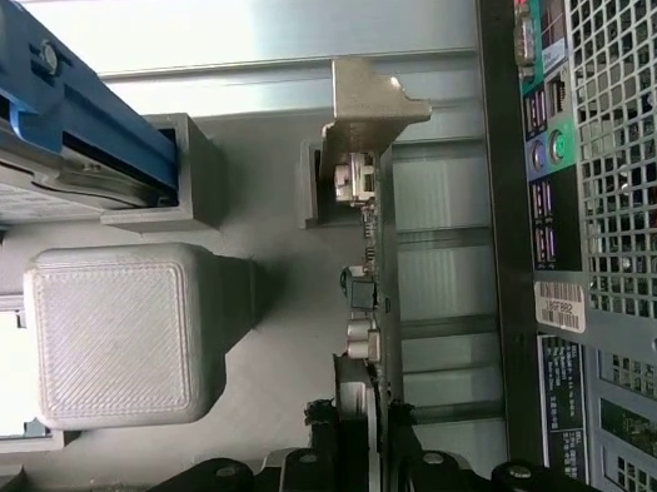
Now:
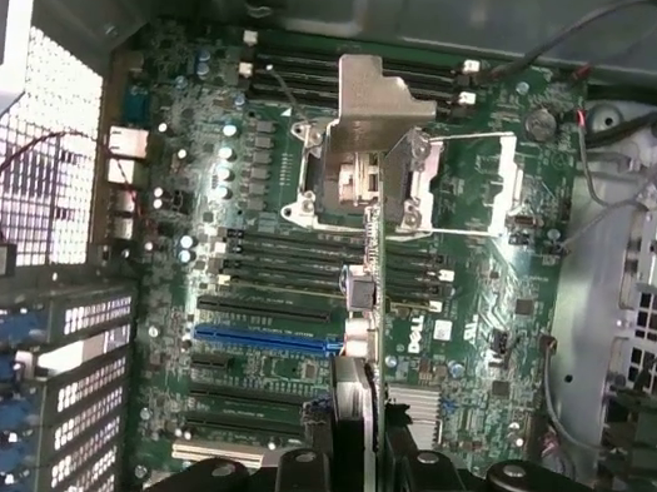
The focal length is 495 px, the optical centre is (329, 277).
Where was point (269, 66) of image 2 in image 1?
out of view
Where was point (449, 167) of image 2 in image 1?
out of view
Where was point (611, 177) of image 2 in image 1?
out of view
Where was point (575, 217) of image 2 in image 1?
out of view
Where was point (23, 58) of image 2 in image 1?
out of view
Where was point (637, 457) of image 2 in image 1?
out of view
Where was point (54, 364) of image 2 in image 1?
out of view
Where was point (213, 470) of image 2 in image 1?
on the gripper
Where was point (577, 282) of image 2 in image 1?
out of view
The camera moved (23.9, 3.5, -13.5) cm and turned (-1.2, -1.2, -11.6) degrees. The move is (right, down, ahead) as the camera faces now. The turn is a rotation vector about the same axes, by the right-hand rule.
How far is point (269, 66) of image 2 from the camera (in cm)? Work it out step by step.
Same point in image 1: out of view, so can't triangulate
Depth by eye: about 32.5 cm
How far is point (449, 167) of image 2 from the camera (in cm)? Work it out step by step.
Same point in image 1: out of view, so can't triangulate
Depth by eye: about 33.3 cm
